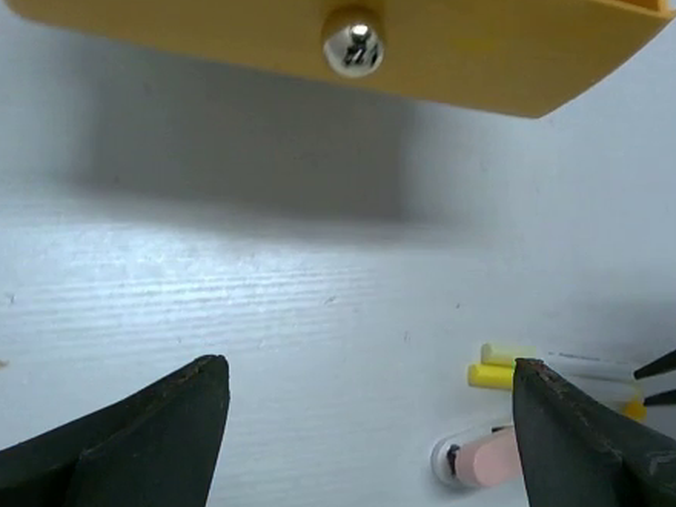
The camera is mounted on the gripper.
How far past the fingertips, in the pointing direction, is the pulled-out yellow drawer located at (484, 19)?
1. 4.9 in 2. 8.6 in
1.
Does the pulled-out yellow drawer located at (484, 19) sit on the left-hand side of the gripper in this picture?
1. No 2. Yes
1.
